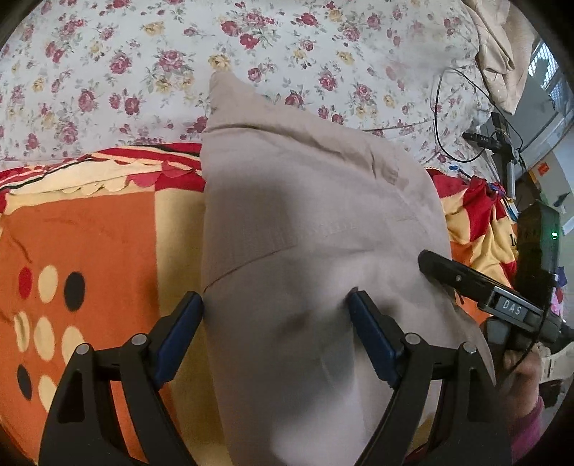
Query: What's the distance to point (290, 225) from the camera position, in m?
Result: 0.128 meters.
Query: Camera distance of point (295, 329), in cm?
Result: 9.7 centimeters.
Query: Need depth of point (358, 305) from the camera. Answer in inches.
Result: 3.9 inches.
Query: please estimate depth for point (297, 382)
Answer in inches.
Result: 3.3 inches.
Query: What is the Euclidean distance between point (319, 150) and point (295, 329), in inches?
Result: 5.8 inches.
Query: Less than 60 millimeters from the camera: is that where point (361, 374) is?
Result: Nope.
